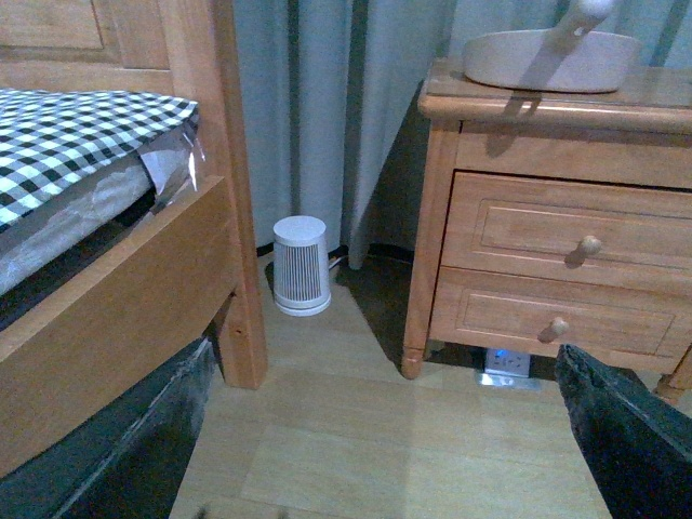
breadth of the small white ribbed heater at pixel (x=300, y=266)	11.5 cm.
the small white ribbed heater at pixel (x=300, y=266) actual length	21.8 cm.
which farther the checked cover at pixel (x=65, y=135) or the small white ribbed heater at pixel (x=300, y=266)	The small white ribbed heater.
